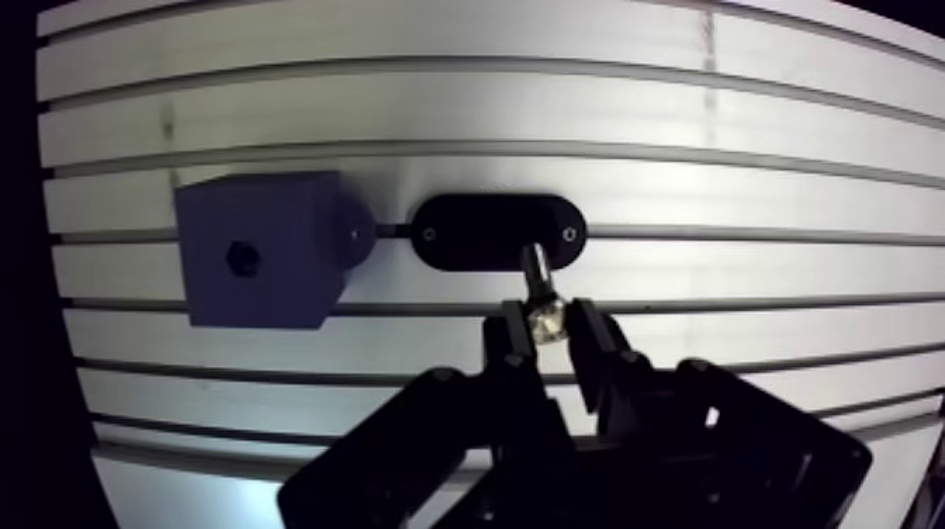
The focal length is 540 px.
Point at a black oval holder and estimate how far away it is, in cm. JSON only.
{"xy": [497, 231], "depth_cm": 31.3}
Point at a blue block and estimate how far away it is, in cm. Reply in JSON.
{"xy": [267, 251], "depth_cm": 25.6}
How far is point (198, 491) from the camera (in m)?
0.37
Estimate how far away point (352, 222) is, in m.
0.31
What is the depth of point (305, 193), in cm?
24.8
